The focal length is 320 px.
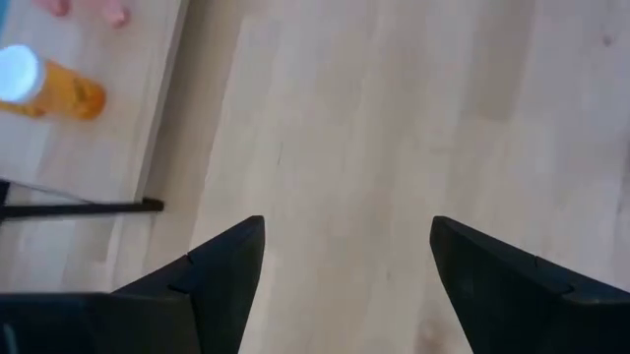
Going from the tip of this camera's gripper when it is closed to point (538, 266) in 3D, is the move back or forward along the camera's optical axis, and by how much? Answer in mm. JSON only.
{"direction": "back", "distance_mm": 41}

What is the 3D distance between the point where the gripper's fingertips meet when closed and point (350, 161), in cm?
20.4

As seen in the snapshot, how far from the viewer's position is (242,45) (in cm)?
33.6

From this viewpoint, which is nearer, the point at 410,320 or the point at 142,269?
the point at 410,320

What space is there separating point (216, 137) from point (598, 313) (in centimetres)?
32.8

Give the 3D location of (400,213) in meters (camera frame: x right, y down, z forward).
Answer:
(0.077, 0.031, 0.298)

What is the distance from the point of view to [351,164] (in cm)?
30.9

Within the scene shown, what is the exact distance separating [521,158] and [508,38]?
4.46 inches

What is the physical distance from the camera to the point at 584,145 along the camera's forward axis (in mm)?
277

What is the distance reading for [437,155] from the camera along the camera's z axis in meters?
0.30

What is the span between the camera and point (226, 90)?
335 millimetres

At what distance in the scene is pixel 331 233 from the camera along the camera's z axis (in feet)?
1.01

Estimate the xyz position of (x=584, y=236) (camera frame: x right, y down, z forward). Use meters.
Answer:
(0.229, 0.048, 0.271)

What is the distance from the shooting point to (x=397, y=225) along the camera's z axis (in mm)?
298

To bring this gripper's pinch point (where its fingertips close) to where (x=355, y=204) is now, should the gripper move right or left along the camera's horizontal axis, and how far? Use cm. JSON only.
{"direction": "right", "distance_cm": 2.6}

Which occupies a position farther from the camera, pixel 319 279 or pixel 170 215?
pixel 170 215

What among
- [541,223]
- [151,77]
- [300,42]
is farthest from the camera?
[300,42]

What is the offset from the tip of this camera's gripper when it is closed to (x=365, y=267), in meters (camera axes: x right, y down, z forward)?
(0.035, 0.063, 0.190)

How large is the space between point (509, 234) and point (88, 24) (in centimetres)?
45.0

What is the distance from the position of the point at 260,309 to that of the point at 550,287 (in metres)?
0.29

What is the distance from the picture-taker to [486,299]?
7.6cm

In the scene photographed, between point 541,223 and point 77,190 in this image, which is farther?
point 77,190

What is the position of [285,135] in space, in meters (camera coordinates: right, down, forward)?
(-0.032, -0.045, 0.321)

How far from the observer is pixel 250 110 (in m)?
0.33

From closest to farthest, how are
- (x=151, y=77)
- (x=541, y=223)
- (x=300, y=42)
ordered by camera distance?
(x=541, y=223) → (x=151, y=77) → (x=300, y=42)

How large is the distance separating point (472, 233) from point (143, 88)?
0.31 metres

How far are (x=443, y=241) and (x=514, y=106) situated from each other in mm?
254
